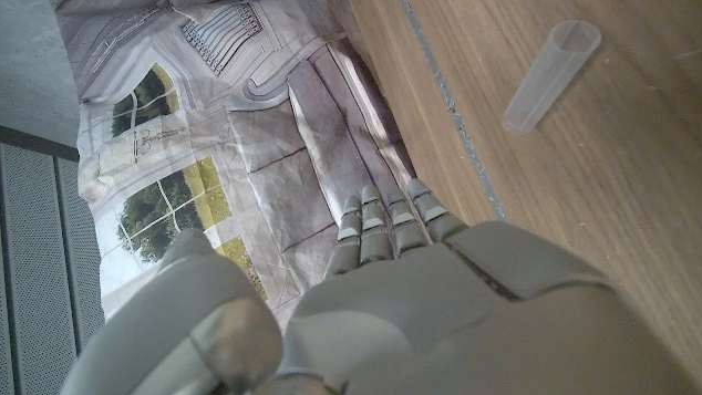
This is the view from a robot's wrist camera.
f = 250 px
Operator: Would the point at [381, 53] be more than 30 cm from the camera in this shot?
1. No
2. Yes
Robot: 2. Yes
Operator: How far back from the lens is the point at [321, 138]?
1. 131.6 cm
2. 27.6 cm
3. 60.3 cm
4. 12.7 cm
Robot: 3. 60.3 cm
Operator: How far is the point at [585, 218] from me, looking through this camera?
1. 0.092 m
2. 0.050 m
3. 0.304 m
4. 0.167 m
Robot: 4. 0.167 m
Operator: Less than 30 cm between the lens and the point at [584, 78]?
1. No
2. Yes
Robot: 2. Yes
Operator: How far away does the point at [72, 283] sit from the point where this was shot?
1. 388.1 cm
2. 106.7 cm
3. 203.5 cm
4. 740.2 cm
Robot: 2. 106.7 cm
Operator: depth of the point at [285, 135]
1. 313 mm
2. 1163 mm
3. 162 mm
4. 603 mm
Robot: 4. 603 mm
